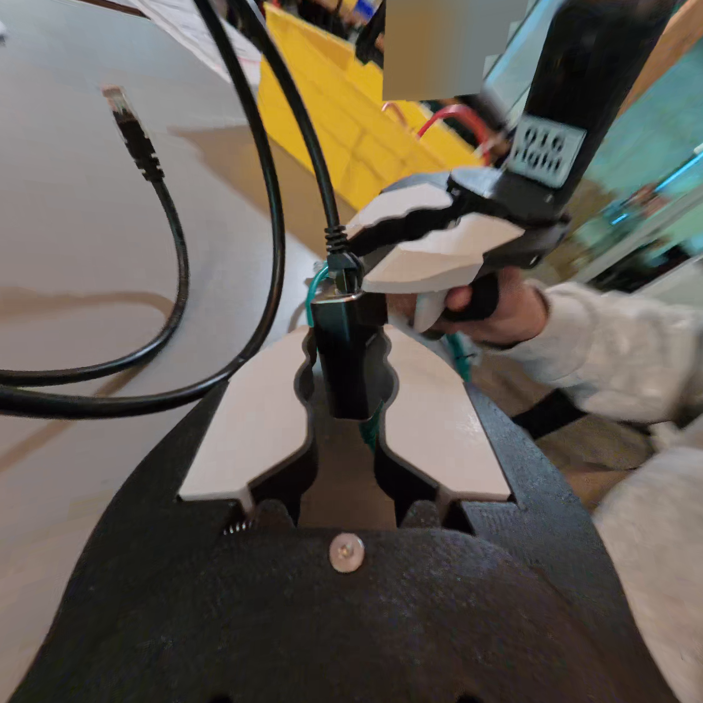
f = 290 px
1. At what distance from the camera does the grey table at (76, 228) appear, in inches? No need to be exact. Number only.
7
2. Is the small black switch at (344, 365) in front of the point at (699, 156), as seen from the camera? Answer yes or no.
Yes
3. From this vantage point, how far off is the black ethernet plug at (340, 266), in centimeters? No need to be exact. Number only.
13
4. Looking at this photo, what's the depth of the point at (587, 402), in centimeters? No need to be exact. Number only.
33
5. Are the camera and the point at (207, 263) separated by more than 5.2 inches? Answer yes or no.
Yes
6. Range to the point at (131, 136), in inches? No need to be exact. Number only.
5
